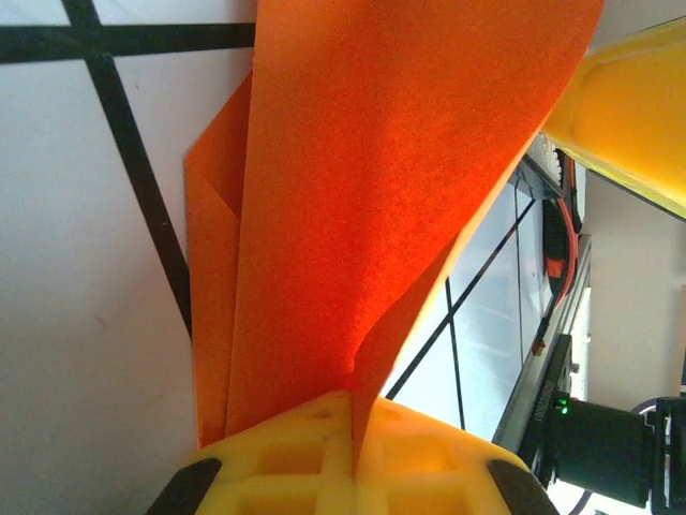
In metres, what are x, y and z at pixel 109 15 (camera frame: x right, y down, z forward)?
(-0.031, -0.033, 0.057)

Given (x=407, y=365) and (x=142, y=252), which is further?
(x=407, y=365)

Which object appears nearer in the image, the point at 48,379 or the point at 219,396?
the point at 48,379

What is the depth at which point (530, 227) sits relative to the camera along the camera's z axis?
267 mm

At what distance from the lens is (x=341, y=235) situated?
8.1 centimetres

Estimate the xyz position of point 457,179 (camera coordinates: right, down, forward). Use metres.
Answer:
(0.022, -0.015, 0.081)

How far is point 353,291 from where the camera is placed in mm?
83

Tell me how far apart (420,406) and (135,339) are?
11.1 cm

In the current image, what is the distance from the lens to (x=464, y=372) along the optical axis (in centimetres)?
18.4

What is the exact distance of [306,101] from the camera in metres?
0.076

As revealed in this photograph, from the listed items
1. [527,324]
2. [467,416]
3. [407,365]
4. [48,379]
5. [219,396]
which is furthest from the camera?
[527,324]

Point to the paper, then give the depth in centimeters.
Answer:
[375, 193], 8.2 centimeters

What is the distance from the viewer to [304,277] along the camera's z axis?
0.079 metres

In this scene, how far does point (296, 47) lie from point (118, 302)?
0.052 m

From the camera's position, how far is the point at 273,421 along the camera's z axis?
7.6 cm

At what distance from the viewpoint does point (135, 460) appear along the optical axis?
0.064m

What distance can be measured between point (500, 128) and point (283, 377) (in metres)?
0.062

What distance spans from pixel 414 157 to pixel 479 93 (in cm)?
1.7
